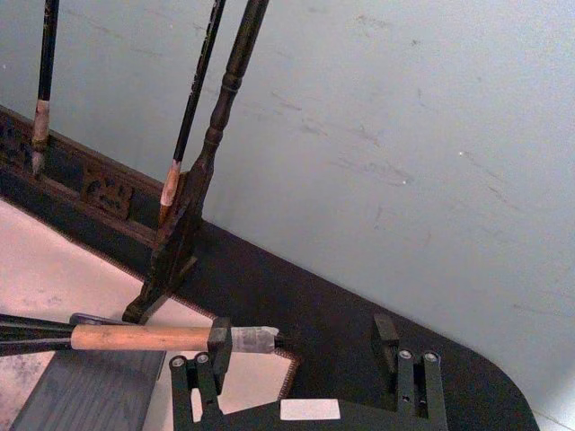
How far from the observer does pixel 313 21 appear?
36.4 centimetres

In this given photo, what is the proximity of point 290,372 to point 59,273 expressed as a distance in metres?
0.218

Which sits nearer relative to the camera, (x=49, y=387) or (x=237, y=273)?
(x=49, y=387)

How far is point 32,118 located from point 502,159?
606 millimetres

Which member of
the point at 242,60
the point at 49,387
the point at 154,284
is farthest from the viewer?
the point at 154,284

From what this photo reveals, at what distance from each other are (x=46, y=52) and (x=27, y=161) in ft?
0.340

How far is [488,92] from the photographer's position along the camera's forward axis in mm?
343

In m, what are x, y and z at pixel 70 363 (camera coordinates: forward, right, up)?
(0.196, -0.120, -0.082)

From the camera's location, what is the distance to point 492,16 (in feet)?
1.054

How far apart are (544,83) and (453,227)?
6.41 inches

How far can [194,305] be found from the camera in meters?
0.329

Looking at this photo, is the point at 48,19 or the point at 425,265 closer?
the point at 48,19

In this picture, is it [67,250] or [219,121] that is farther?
[67,250]

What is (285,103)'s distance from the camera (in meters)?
0.400

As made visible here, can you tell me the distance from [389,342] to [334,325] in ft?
0.803

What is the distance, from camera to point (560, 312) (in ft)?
1.296

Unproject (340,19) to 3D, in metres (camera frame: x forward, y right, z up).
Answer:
(0.356, 0.056, 0.199)

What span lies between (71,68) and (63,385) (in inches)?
16.82

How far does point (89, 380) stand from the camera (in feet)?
0.630

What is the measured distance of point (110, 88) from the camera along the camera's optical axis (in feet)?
1.490

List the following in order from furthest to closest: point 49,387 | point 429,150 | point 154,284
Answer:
point 429,150 > point 154,284 > point 49,387

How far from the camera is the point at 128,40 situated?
42.5cm

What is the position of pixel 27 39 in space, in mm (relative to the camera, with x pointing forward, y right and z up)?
(462, -340, 232)
